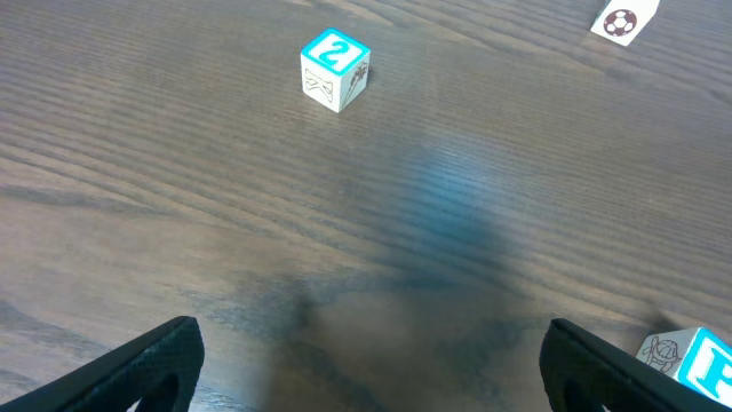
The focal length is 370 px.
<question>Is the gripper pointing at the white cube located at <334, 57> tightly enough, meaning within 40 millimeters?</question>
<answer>no</answer>
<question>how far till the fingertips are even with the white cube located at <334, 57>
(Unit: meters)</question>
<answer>The remaining forward travel before the fingers are even with the white cube located at <334, 57> is 0.151 meters.</answer>
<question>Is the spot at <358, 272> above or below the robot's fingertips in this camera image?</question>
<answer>The spot at <358, 272> appears above the robot's fingertips in the camera image.</answer>
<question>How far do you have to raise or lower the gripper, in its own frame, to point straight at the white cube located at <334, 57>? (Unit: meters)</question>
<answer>In gripper coordinates, the vertical correction needed to align with the white cube located at <334, 57> is 0.056 meters up.</answer>
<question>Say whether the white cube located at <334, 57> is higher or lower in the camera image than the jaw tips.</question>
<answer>In the camera image, the white cube located at <334, 57> appears higher than the jaw tips.</answer>
